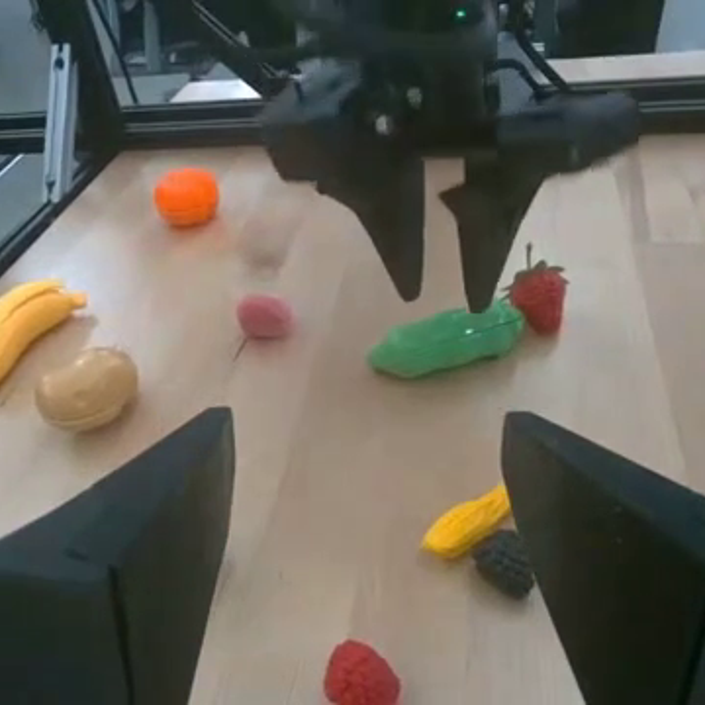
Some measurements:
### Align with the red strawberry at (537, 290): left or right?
Right

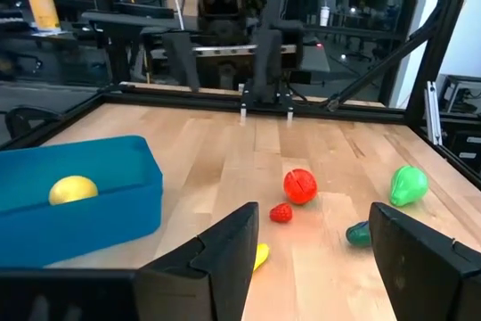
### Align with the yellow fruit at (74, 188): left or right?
Left

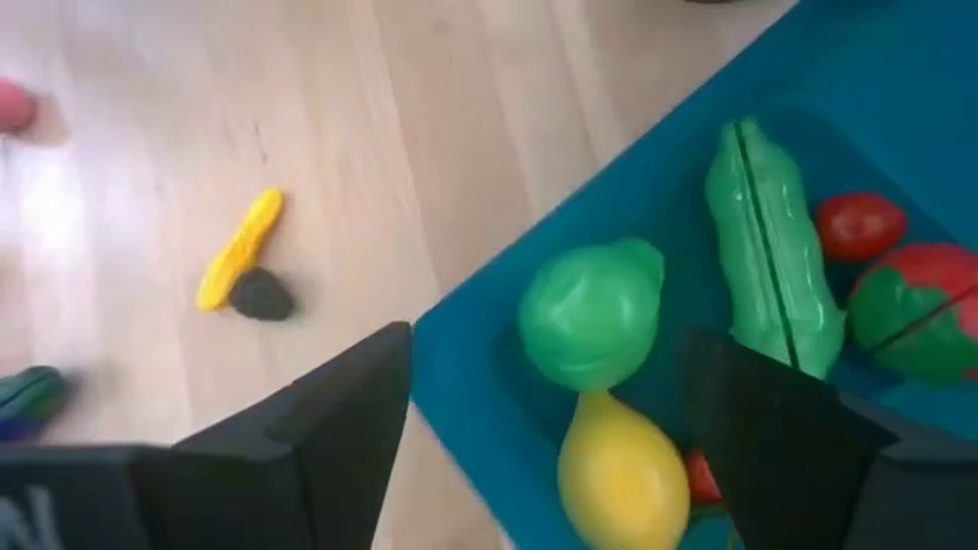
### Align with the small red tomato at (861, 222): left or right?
Right

